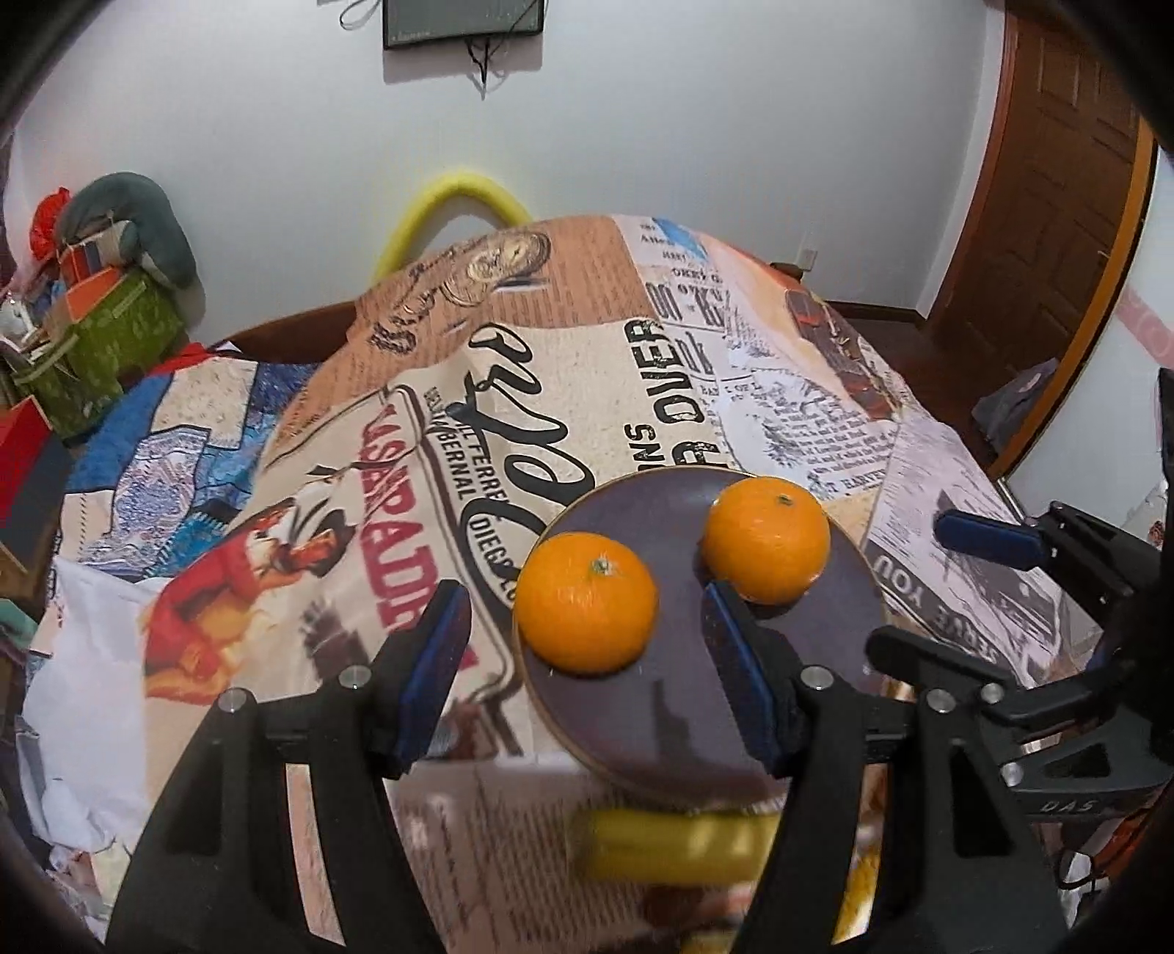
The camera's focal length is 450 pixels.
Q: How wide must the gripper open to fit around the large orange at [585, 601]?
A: 6.0 centimeters
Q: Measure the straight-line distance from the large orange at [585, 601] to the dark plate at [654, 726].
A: 6.8 centimeters
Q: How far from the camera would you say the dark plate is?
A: 17.6 centimeters
